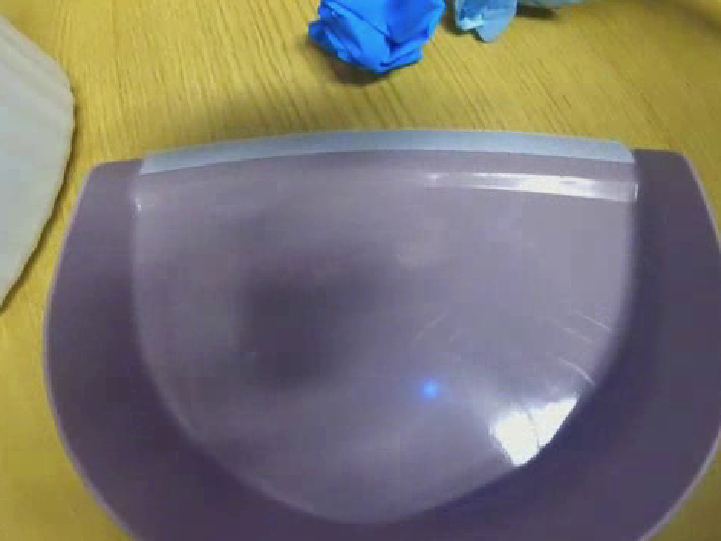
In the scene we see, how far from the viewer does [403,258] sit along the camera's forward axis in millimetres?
161

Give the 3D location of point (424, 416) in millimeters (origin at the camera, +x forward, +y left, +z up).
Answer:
(146, -20, -51)

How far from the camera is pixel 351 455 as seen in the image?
0.468 feet

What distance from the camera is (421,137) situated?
166 millimetres

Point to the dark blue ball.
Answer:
(375, 23)

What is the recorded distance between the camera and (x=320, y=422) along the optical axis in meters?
0.148

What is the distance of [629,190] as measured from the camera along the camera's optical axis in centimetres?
15.9

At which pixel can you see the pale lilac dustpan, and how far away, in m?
(401, 333), 0.156 m

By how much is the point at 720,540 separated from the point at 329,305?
0.219m

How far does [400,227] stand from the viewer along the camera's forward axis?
16.3 cm

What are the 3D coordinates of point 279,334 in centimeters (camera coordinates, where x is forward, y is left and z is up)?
(15.9, 2.7, -2.3)

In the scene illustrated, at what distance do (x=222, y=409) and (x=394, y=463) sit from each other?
5.9 cm

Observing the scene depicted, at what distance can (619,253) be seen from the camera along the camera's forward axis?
0.155 meters

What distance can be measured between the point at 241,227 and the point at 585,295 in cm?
11.8

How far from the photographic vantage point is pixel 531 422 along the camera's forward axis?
142mm

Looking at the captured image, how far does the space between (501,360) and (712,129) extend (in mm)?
185
